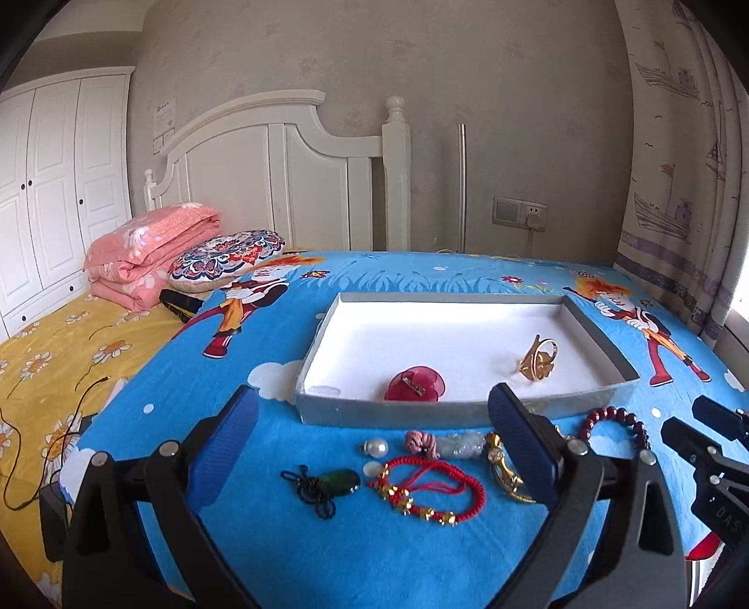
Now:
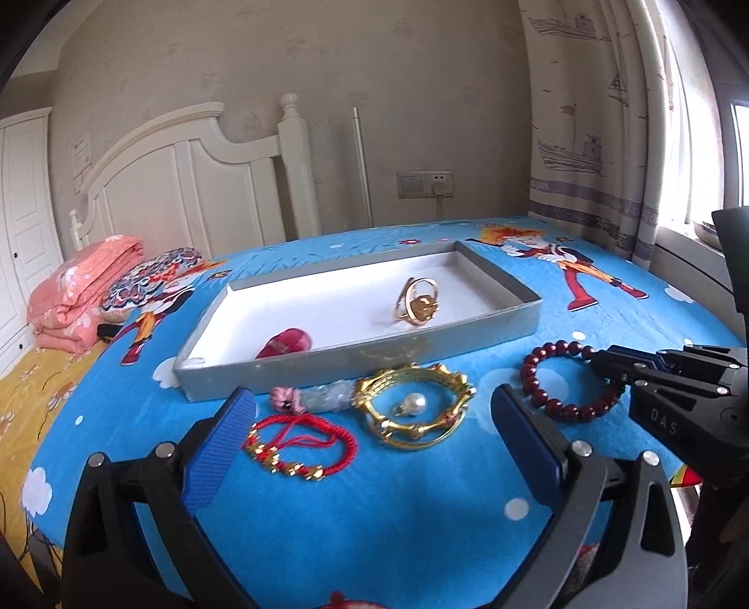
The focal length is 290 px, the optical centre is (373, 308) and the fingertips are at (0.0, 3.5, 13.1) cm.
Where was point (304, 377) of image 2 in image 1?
[437, 422]
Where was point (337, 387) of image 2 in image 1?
[471, 438]
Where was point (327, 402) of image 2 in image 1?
[461, 451]
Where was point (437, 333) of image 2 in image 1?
[558, 399]
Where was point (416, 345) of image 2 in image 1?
[537, 404]
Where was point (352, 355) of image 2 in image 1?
[484, 407]
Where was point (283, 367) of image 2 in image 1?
[420, 410]
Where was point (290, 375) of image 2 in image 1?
[422, 418]
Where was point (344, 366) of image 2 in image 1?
[473, 414]
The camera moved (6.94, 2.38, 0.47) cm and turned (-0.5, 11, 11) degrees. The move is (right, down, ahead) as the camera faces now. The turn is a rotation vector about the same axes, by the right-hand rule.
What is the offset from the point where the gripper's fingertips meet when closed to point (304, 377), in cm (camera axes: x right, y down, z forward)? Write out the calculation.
In image 1: (437, 422)
Lens distortion: too large to triangulate
Depth ≈ 19.0 cm
Right of the camera ≈ -4.7 cm
Down from the camera ≈ 4.7 cm
Offset = (right, down, depth) − fingertips = (-4.7, 4.7, 19.0) − (0.0, 3.5, 13.1) = (-4.7, 1.2, 5.9) cm
Between the fingers? no
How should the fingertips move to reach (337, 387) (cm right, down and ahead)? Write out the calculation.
In image 1: (471, 438)
Lens distortion: too large to triangulate
Depth ≈ 17.9 cm
Right of the camera = (x − centre x) × depth ÷ focal length = (337 − 373) × 17.9 ÷ 290 = -2.2 cm
Down from the camera = (y − centre y) × depth ÷ focal length = (387 − 308) × 17.9 ÷ 290 = 4.9 cm
Offset = (right, down, depth) − fingertips = (-2.2, 4.9, 17.9) − (0.0, 3.5, 13.1) = (-2.2, 1.4, 4.8) cm
Between the fingers? no
